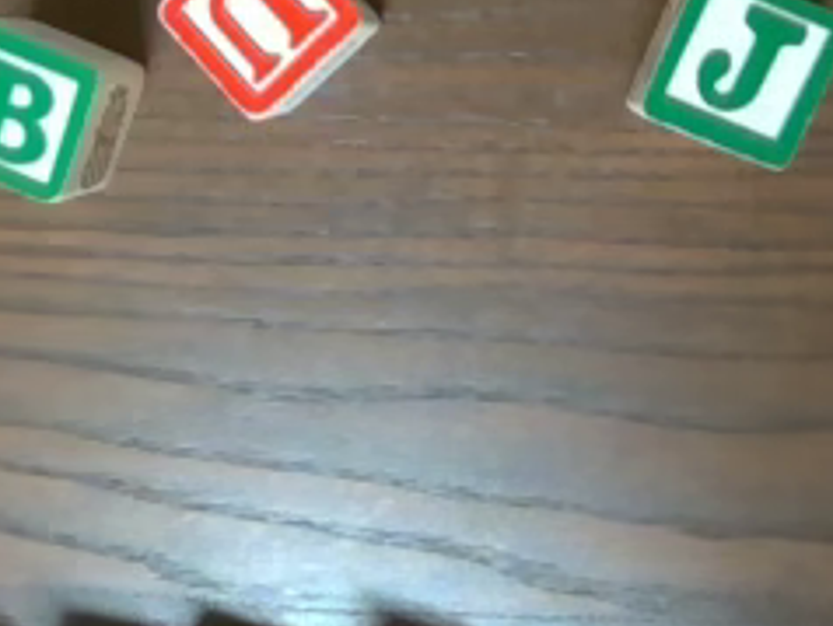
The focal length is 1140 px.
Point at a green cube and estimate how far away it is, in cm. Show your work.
Location: (747, 47)
Edges: (660, 31), (821, 100)
Size in the image = √((821 − 660)² + (100 − 31)²) = 175 px
True size ≈ 3.2 cm
Depth = focal length × true size / size in the image = 1140 × 3.2 / 175 = 20.8 cm
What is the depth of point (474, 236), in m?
0.254
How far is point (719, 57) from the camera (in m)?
0.210
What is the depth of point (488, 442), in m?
0.264
